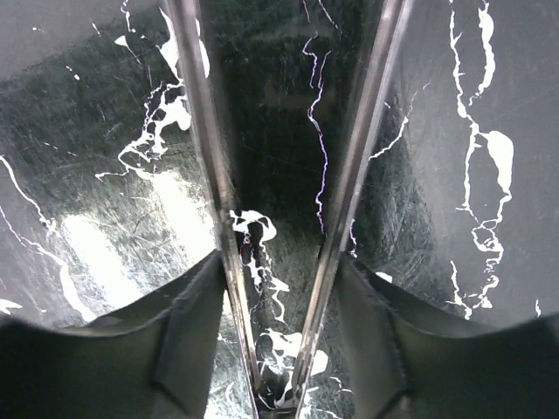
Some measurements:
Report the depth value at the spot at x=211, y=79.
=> 124 mm
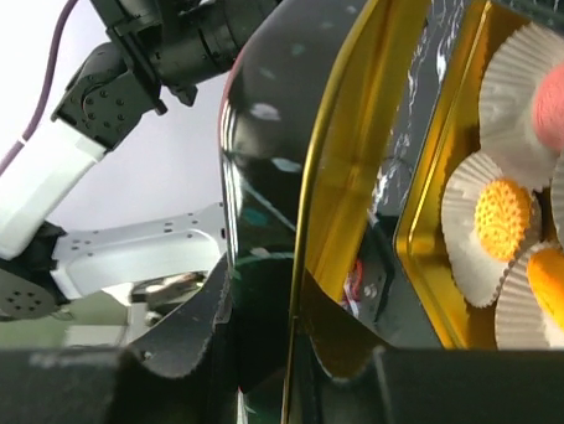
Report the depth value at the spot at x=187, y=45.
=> 372 mm
